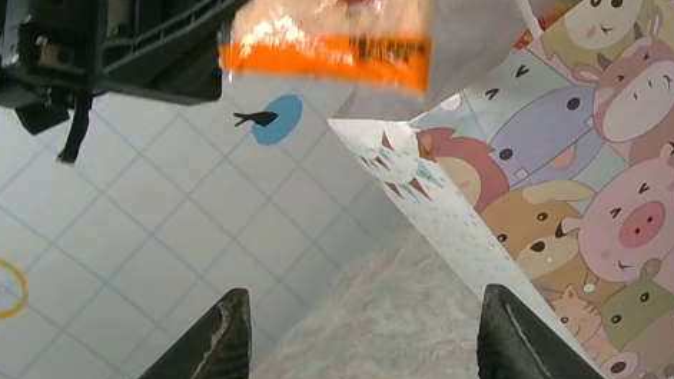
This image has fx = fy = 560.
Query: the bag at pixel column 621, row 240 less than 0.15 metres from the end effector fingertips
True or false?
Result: false
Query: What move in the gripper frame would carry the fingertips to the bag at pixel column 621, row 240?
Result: right: 0.126 metres, down: 0.102 metres and forward: 0.148 metres
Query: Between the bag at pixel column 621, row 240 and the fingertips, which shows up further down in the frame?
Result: the fingertips
